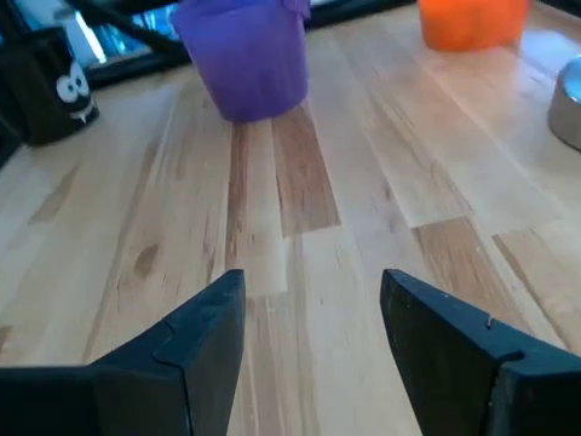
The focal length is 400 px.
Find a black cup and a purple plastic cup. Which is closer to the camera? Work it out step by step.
Black cup: at (30, 85), depth ≈ 47.7 cm
Purple plastic cup: at (241, 34), depth ≈ 36.6 cm
Comparison: 36.6 < 47.7
Closer: purple plastic cup
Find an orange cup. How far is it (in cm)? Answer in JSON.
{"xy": [466, 24], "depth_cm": 42.7}
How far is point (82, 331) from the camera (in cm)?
26.9
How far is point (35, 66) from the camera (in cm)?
47.0
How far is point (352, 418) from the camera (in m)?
0.188
